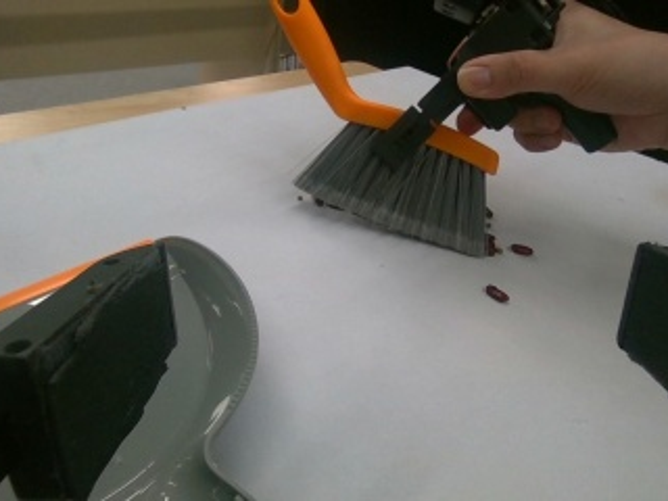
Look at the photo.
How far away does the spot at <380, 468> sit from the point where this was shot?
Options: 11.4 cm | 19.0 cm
19.0 cm

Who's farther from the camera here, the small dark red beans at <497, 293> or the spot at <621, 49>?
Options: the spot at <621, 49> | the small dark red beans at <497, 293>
the small dark red beans at <497, 293>

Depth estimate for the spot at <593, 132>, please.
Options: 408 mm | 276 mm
276 mm

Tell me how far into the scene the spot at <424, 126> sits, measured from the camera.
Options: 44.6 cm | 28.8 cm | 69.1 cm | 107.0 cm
28.8 cm

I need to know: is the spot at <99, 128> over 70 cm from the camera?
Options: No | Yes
No

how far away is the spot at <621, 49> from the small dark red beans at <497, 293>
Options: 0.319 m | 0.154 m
0.154 m

